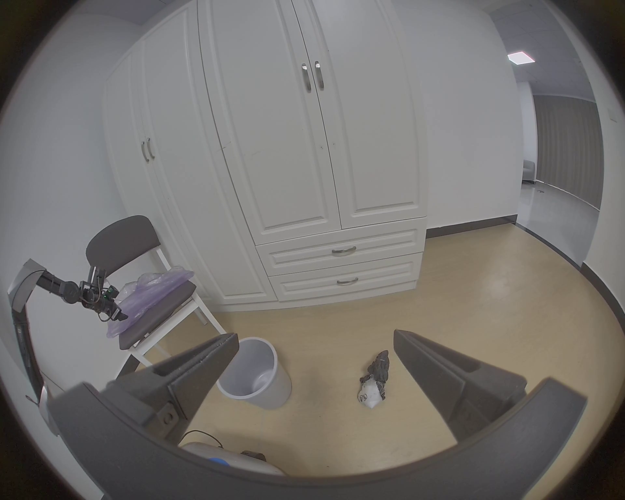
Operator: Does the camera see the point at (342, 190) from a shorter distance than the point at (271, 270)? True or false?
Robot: true
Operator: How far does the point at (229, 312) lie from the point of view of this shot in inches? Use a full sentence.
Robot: Looking through the camera, the point at (229, 312) is about 40.5 inches away.
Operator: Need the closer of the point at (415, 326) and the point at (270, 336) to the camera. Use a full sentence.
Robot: The point at (415, 326) and the point at (270, 336) differ in depth, and the closer of them is the point at (415, 326).
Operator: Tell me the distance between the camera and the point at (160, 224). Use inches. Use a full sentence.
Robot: The camera sees the point at (160, 224) at a depth of 27.9 inches.
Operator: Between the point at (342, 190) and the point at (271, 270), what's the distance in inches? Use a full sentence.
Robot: Measured in 3D, the distance from the point at (342, 190) to the point at (271, 270) is 20.0 inches.
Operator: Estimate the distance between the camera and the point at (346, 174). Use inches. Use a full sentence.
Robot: From where the picture was taken, the point at (346, 174) is about 23.6 inches away.
